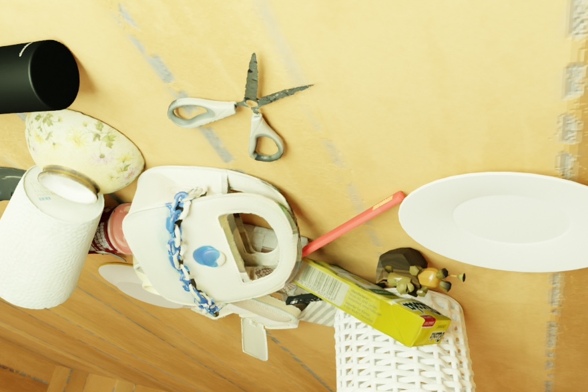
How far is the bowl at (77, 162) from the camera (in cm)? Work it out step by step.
Edges: (31, 156), (143, 156)
Physical size across the line of sight ~ 13.0 cm
Apparent size = 143 - 31 = 112 px
Focal length ~ 610 px
Depth = focal length * physical size / apparent size = 610 * 13.0 / 112 = 70.8 cm
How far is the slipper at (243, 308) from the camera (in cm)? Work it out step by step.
Edges: (134, 273), (300, 316)
Physical size across the line of sight ~ 25.0 cm
Apparent size = sqrt((300 - 134)**2 + (316 - 273)**2) = 171 px
Depth = focal length * physical size / apparent size = 610 * 25.0 / 171 = 89.2 cm
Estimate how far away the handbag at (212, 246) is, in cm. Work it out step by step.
Edges: (124, 236), (300, 236)
Physical size across the line of sight ~ 21.0 cm
Apparent size = 300 - 124 = 176 px
Depth = focal length * physical size / apparent size = 610 * 21.0 / 176 = 72.8 cm
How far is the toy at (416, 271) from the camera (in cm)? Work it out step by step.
Edges: (378, 260), (451, 289)
Physical size across the line of sight ~ 9.3 cm
Apparent size = sqrt((451 - 378)**2 + (289 - 260)**2) = 79 px
Depth = focal length * physical size / apparent size = 610 * 9.3 / 79 = 71.8 cm
